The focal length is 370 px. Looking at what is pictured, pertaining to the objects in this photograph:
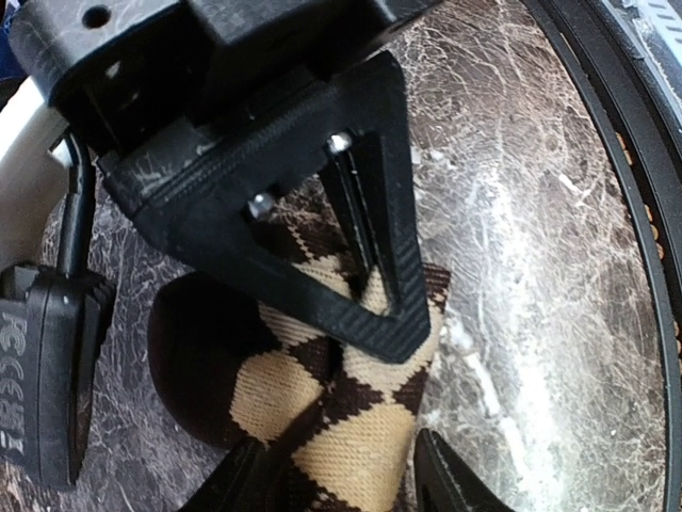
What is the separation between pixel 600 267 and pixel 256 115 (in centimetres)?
13.3

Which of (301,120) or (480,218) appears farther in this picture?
(480,218)

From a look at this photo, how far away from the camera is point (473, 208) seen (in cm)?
13.2

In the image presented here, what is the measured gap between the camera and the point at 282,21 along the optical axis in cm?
3.9

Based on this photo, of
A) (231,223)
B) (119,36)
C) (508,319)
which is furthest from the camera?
(508,319)

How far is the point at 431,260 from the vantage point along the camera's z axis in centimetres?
13.1

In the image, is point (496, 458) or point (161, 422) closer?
point (496, 458)

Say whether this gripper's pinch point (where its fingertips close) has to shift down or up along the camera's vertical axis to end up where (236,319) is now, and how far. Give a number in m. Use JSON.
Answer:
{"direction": "up", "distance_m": 0.030}

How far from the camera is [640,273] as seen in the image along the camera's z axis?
111 mm

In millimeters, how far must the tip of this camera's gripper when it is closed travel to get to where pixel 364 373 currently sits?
22

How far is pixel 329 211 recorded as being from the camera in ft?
0.47

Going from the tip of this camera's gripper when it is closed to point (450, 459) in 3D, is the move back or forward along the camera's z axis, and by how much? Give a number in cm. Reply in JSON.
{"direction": "back", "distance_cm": 2.0}

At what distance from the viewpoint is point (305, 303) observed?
0.08 m

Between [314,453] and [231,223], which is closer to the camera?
[231,223]

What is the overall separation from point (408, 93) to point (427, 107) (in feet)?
0.04

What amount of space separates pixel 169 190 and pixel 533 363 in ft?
0.41

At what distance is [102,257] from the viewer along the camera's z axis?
0.16m

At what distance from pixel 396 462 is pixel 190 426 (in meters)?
0.08

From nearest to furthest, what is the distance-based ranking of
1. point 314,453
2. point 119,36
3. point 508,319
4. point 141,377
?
point 119,36 < point 314,453 < point 508,319 < point 141,377

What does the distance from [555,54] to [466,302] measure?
136 mm

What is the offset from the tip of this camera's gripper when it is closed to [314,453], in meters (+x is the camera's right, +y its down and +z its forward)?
(-0.007, 0.003, 0.003)

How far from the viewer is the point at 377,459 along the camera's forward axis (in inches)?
3.55

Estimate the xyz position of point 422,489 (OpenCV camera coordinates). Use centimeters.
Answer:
(2.3, 5.9, 7.9)

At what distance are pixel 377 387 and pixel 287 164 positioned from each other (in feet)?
0.21

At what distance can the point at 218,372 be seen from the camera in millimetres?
120

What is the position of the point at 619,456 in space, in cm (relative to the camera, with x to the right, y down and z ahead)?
(11.1, 7.7, 9.7)

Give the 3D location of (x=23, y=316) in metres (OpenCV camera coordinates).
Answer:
(-0.058, 0.011, 0.052)
